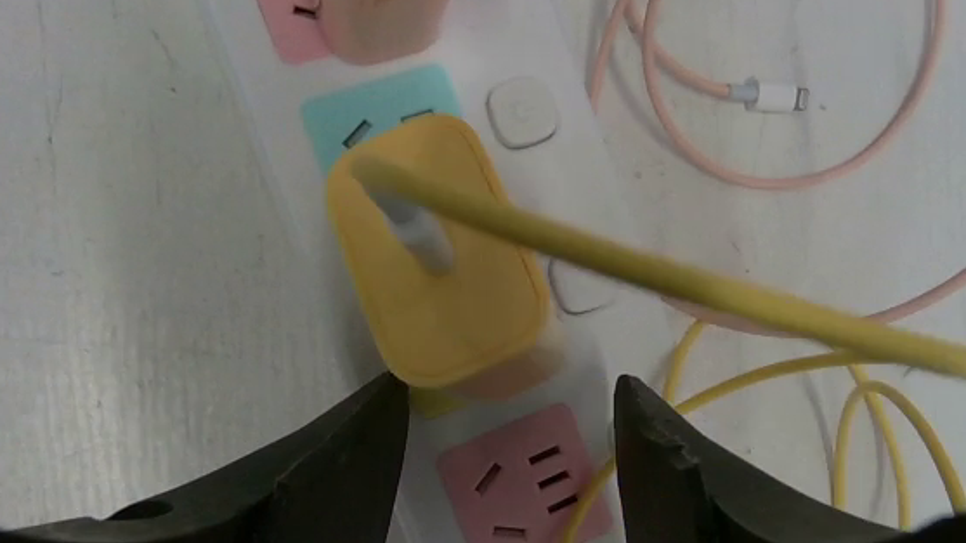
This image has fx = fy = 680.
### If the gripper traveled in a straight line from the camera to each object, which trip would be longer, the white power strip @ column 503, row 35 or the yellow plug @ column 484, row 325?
the white power strip

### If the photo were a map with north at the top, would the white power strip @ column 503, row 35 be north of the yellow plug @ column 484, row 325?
yes

